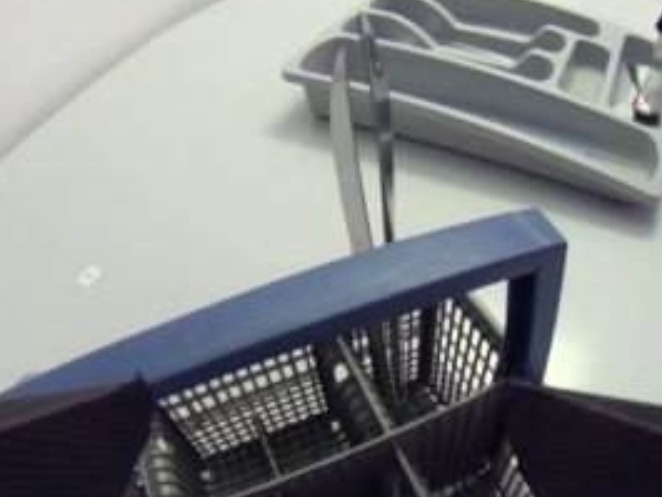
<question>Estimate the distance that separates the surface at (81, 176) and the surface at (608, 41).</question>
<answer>They're about 58.4 cm apart.</answer>
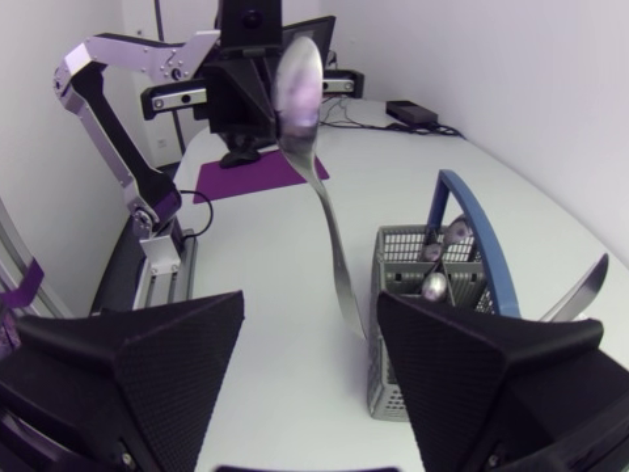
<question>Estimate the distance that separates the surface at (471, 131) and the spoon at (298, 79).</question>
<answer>They're about 101.7 cm apart.</answer>
